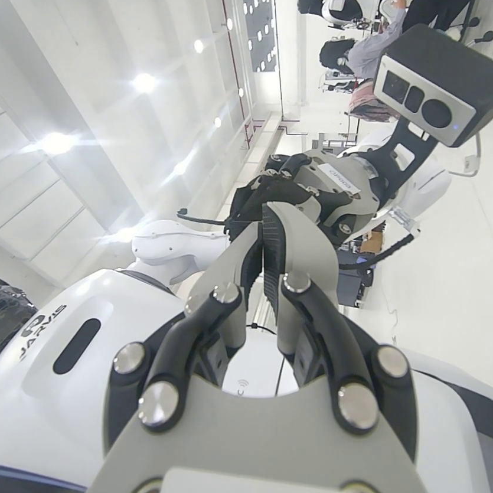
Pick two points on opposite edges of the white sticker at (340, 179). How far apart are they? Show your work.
Real size ≈ 3.5 cm
Opposite edges: (322, 164), (356, 193)
Size in pixels = √((356 − 322)² + (193 − 164)²) = 45 px
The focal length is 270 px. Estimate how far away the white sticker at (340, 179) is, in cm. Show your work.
Depth = focal length × real size / size in pixels = 270 × 3.5 / 45 = 21.0 cm
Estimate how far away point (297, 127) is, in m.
6.66
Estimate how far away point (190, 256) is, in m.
0.57
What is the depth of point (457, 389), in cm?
34.3
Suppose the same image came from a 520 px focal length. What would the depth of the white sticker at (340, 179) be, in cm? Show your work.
Depth = focal length × real size / size in pixels = 520 × 3.5 / 45 = 40.4 cm
